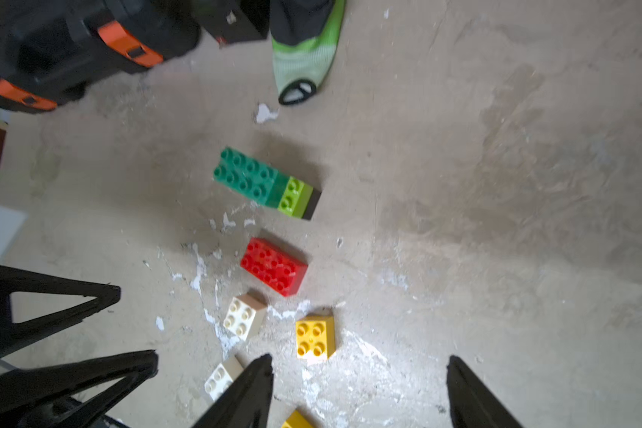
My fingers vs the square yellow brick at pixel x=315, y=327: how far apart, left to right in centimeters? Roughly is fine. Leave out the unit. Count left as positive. 4
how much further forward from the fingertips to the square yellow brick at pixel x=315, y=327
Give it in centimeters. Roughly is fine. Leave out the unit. 11
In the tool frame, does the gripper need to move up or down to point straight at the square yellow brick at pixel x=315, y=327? down
